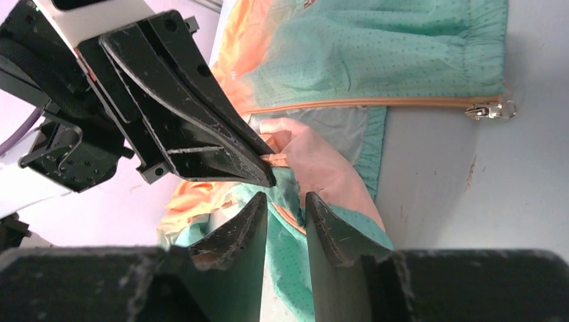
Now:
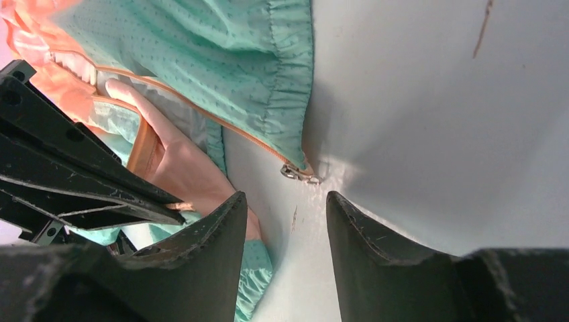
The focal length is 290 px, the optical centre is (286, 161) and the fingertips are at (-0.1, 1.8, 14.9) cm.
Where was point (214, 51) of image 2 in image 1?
[407, 34]
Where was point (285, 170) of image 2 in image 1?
[474, 109]
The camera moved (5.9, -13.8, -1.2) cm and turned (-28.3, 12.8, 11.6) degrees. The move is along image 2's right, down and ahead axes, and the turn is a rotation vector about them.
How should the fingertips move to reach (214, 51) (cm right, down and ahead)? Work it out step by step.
Match in image 1: (407, 34)
Lens distortion: small
Corrected for the turn = (407, 34) rotated by (28.3, -12.8, -11.6) degrees = (318, -216)
Disparity in y = -216 - 51 = -267 px
Pixels from centre = -216 - 161 = -377 px
Depth = (focal length * move down - pixels from centre * move ahead) / disparity = (290 * (-13.8) - (-377) * (-1.2)) / (-267) = (-4002 - 452.4) / (-267) = -4454.4 / (-267) = 16.7 cm
Right of the camera = (x - centre x) * depth / focal length = (214 - 286) * 16.7 / 290 = -4.1 cm
Down from the camera = (y - centre y) * depth / focal length = (51 - 161) * 16.7 / 290 = -6.3 cm
From the fingertips = (right, down, depth) - fingertips = (-4.1, -6.3, 16.7) - (-0.1, 1.8, 14.9) = (-4.0, -8.1, 1.8) cm
Is that point where the fingertips would close? no
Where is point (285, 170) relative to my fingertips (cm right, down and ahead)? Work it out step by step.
Match in image 1: (474, 109)
Lens distortion: small
Corrected for the turn = (474, 109) rotated by (28.3, -12.8, -11.6) degrees = (397, -90)
Disparity in y = -90 - 170 = -260 px
Pixels from centre = -90 - 161 = -251 px
Depth = (focal length * move down - pixels from centre * move ahead) / disparity = (290 * (-13.8) - (-251) * (-1.2)) / (-260) = (-4002 - 301.2) / (-260) = -4303.2 / (-260) = 16.6 cm
Right of the camera = (x - centre x) * depth / focal length = (285 - 286) * 16.6 / 290 = -0.1 cm
Down from the camera = (y - centre y) * depth / focal length = (170 - 161) * 16.6 / 290 = 0.5 cm
From the fingertips = (right, down, depth) - fingertips = (-0.1, 0.5, 16.6) - (-0.1, 1.8, 14.9) = (0.0, -1.3, 1.7) cm
Is that point where the fingertips would close? no
